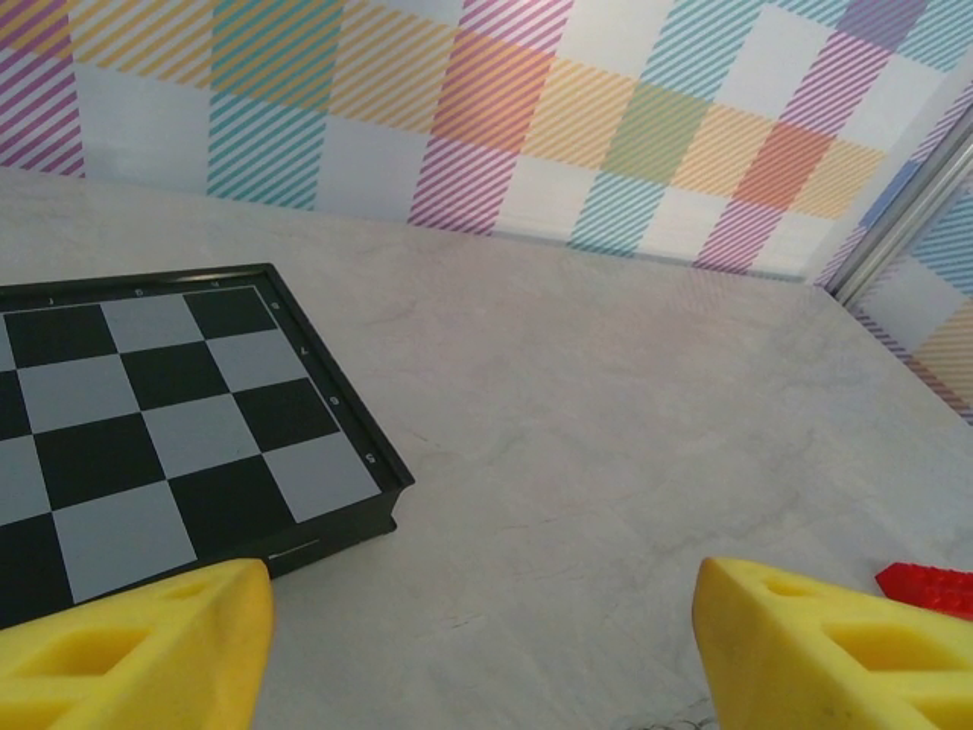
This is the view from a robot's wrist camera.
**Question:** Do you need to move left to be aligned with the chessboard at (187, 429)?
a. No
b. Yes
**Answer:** b.

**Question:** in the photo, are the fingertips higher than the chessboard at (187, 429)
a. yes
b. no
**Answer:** b.

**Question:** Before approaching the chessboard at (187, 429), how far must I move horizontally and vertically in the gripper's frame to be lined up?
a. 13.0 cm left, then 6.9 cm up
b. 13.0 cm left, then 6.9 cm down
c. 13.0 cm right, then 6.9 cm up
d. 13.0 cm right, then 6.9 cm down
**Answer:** b.

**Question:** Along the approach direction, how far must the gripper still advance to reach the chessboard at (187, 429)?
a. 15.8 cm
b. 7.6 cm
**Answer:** a.

